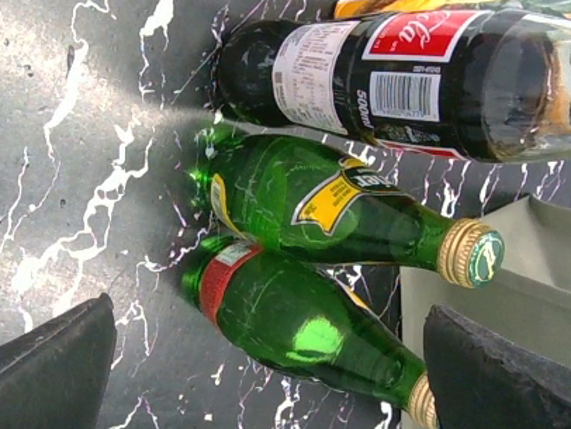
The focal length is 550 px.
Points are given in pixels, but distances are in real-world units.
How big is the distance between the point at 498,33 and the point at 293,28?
0.124 metres

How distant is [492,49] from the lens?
0.202 meters

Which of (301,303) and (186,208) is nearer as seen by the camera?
(301,303)

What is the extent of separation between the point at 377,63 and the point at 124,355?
9.22 inches

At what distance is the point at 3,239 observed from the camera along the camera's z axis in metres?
0.285

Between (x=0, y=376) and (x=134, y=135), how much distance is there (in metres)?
0.242

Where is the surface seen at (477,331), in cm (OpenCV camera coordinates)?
(4.0, 2.4, 11.4)

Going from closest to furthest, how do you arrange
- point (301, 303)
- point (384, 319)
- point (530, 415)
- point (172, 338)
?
point (530, 415) → point (301, 303) → point (172, 338) → point (384, 319)

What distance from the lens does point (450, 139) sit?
0.221 meters

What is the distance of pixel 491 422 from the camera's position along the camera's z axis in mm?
96

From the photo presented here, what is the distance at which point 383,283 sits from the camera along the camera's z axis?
19.15 inches

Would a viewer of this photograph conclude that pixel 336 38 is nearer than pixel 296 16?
Yes

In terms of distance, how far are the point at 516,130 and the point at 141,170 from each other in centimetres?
20.8

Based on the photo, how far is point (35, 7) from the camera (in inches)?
10.64

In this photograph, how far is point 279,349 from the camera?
0.293 metres

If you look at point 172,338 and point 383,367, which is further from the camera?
point 172,338

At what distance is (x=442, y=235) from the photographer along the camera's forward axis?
0.759 feet

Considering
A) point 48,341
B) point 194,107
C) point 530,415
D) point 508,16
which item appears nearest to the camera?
point 530,415

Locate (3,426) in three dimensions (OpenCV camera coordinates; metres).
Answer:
(-0.046, 0.035, 0.087)

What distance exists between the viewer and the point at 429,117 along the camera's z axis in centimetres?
22.0

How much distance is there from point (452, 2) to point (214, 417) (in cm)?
32.0

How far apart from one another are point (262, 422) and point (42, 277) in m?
0.220

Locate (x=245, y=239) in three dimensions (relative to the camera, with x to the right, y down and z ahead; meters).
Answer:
(-0.026, 0.017, 0.356)
